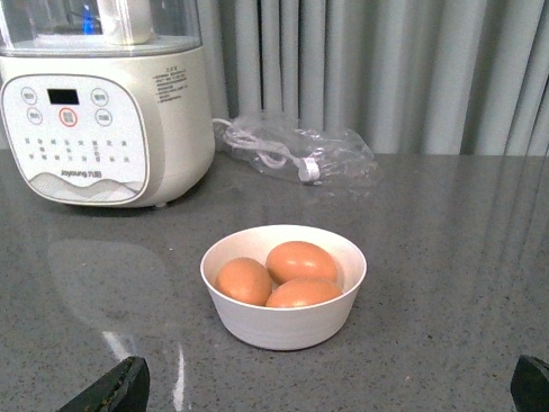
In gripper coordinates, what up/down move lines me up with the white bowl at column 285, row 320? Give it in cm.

9.9 cm down

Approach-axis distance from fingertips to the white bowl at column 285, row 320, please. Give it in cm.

15.3 cm

